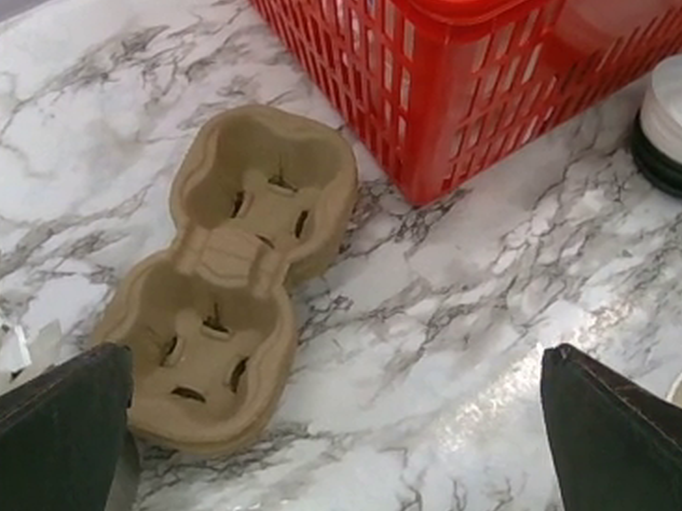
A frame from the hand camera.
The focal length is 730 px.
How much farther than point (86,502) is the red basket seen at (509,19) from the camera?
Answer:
~18.4 centimeters
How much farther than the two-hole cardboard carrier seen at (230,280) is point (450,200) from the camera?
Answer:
~10.0 centimeters
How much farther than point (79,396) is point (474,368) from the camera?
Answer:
~34.8 centimeters
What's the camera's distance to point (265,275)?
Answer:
~43.0 centimeters
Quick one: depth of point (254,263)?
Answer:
~42.8 centimeters
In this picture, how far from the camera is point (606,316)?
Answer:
~48.7 centimeters
